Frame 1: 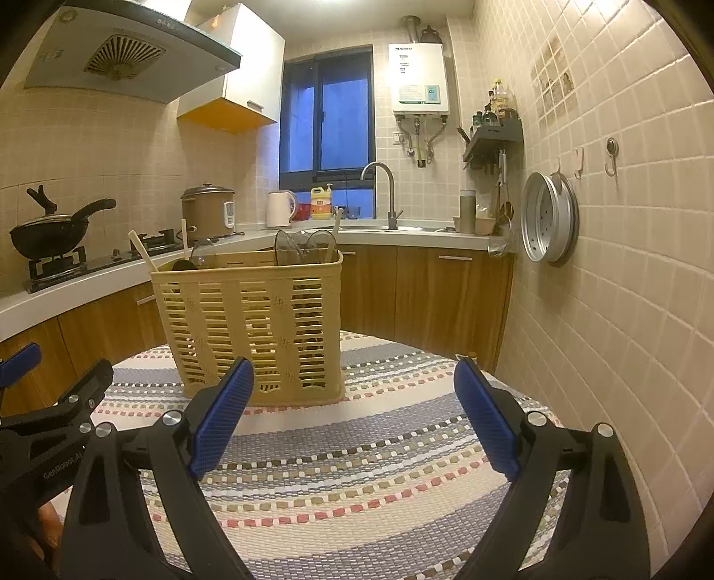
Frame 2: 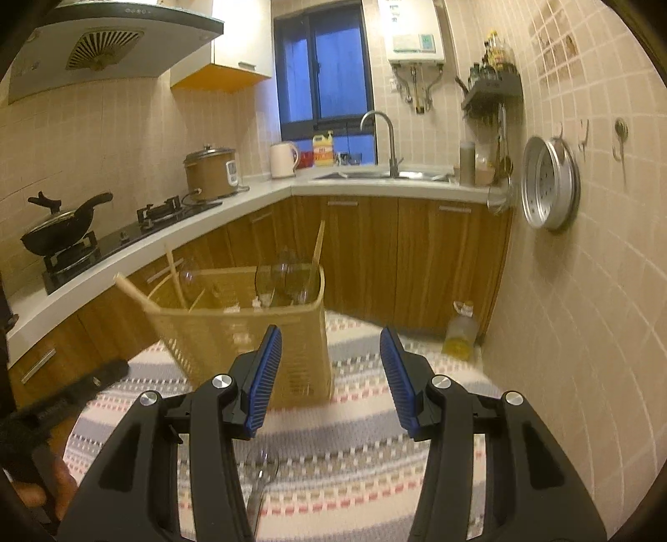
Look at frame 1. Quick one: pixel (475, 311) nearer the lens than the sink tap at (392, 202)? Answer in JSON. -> {"answer": true}
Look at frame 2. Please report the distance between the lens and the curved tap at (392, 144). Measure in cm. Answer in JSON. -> {"answer_cm": 128.7}
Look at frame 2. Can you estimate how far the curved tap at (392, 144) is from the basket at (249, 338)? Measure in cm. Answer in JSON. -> {"answer_cm": 138.3}
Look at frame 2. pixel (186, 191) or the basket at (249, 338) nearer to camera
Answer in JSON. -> {"answer": "basket at (249, 338)"}
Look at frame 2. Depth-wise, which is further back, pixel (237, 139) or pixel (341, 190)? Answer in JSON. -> {"answer": "pixel (237, 139)"}
